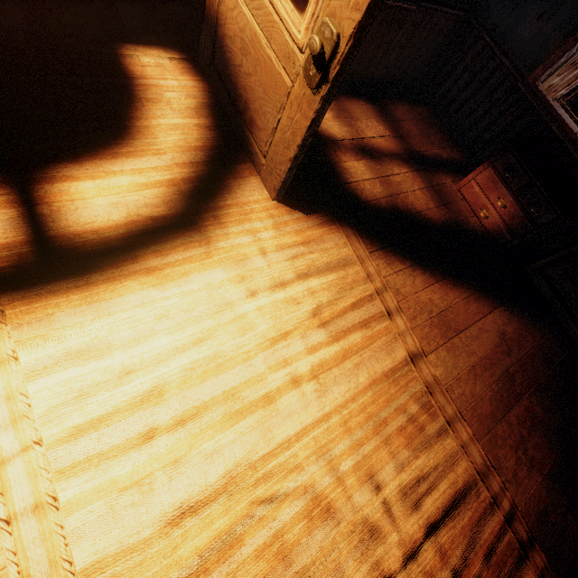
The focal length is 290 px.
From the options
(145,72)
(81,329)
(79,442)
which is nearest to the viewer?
(79,442)

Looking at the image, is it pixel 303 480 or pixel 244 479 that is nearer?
pixel 244 479

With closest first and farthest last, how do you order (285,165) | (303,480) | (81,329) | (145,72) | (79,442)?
(79,442) → (81,329) → (303,480) → (285,165) → (145,72)

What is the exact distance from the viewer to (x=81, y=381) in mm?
1467

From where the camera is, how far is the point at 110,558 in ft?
4.17

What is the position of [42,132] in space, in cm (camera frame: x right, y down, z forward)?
(-162, -103, 190)

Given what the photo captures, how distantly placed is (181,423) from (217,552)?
0.62 m

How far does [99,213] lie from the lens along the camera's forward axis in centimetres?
182

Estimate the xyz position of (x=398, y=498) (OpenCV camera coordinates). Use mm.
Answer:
(692, 1324, 1822)

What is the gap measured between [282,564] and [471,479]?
1466 mm

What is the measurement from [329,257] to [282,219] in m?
0.48

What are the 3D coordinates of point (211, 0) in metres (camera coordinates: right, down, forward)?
(-0.58, -2.18, 2.18)

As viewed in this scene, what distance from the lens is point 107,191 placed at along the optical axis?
190cm

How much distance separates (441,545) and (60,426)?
90.4 inches

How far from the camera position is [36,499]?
1.26m

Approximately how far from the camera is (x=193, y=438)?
1545 mm

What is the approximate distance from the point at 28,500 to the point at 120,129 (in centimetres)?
225

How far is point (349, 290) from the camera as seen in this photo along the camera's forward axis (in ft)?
7.50

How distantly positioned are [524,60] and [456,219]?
187 centimetres

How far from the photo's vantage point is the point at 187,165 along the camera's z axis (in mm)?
2195

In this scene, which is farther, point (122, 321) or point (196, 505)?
point (122, 321)

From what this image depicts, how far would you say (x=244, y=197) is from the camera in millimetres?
2266
